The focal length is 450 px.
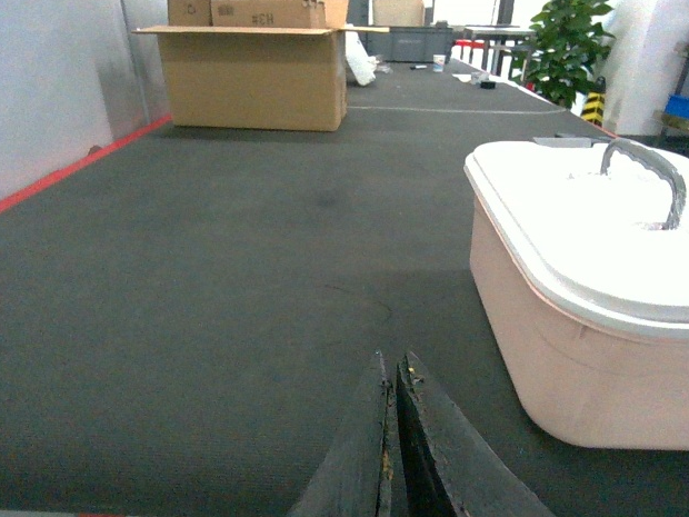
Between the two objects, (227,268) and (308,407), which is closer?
(308,407)

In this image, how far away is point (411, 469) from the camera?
0.077 meters

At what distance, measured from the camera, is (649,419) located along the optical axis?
29.6 centimetres

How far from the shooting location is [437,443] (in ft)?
0.227

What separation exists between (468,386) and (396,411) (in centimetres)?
32.9

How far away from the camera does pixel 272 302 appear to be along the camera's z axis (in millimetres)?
510

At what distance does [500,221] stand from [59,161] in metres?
0.937

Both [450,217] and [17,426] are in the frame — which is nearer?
[17,426]

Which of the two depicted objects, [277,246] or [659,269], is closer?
[659,269]

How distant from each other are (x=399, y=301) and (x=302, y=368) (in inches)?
5.82

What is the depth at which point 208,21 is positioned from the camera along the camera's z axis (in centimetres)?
116.4

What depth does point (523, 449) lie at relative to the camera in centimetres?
33.9

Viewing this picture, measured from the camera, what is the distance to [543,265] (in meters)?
0.283

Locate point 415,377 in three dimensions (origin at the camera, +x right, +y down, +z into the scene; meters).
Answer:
(0.014, 0.024, 0.088)

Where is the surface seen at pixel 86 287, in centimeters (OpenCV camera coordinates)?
(-30.9, 3.5, 53.8)

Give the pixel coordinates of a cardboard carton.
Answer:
[256, 77]

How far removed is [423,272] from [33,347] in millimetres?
431

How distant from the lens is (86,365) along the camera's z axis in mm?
421
